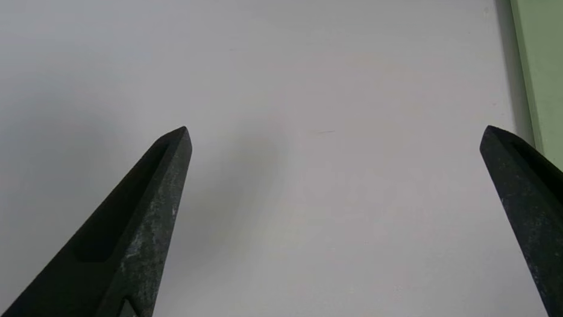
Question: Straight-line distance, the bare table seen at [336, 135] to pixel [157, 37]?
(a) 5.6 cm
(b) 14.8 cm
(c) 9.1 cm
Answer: b

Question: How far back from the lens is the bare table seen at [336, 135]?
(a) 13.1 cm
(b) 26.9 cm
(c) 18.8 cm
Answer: b

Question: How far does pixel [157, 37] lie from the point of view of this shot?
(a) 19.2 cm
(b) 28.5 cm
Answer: b

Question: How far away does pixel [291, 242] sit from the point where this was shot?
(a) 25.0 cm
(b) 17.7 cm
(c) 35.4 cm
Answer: a

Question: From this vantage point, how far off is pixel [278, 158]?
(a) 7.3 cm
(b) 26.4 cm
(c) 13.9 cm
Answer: b

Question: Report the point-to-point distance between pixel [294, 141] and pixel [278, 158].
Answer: 1.6 cm

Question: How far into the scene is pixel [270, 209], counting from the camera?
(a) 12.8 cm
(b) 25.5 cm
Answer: b

